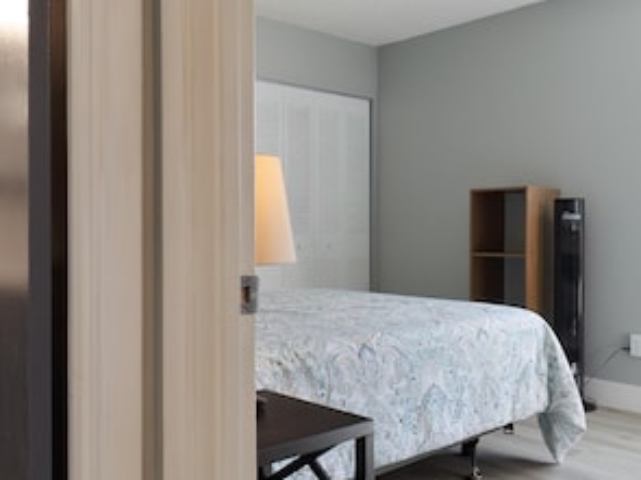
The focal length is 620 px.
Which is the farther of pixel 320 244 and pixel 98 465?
pixel 320 244

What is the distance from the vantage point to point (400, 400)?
85.7 inches

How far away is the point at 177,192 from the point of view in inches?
33.2

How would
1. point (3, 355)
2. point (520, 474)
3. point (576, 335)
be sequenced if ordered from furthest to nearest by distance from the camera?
1. point (576, 335)
2. point (520, 474)
3. point (3, 355)

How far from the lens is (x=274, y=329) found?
2.17 m

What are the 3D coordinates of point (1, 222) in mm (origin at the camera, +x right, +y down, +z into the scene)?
(-558, -31, 1029)

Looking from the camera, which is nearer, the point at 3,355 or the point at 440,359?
the point at 3,355

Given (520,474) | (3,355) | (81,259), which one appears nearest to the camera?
(81,259)

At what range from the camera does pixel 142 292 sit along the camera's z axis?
859 millimetres

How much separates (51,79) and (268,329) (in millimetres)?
1444

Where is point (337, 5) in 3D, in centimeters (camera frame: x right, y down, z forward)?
(10, -156, 415)

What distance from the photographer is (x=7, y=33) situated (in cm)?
99

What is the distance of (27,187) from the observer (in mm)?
893

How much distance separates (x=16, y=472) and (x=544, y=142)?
394cm

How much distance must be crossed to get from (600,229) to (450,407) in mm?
2181

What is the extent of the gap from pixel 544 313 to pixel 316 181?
1.81 meters

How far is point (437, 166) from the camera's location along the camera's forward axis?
4.80 meters

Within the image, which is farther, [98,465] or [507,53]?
[507,53]

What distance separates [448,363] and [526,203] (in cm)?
192

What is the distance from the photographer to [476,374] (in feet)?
8.15

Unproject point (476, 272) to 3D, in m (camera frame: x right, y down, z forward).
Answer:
(1.04, 0.22, 4.33)

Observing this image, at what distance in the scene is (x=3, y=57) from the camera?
1015 millimetres

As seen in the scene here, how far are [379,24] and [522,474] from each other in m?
3.18
